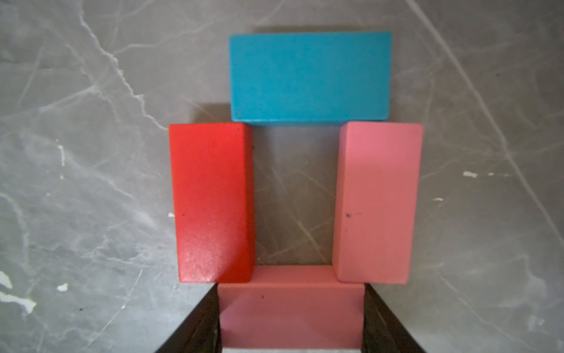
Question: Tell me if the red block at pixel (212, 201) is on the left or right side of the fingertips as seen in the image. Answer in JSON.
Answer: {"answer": "left"}

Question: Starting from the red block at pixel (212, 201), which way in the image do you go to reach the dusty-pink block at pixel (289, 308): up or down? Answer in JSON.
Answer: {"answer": "down"}

